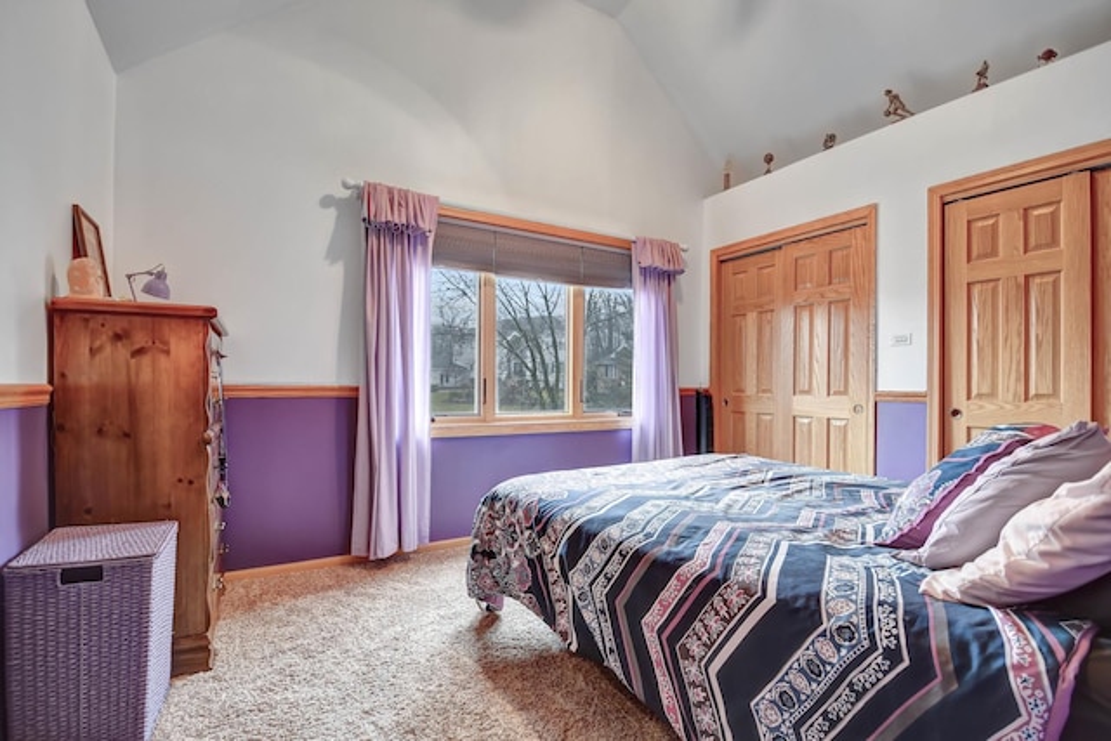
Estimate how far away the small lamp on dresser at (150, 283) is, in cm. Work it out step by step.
Edge pixels: (127, 282), (168, 282)
Real span ~ 17.2 cm
Span in pixels = 168 - 127 = 41 px
Focal length ~ 520 px
Distance from the camera = focal length * real span / span in pixels = 520 * 17.2 / 41 = 218.1 cm
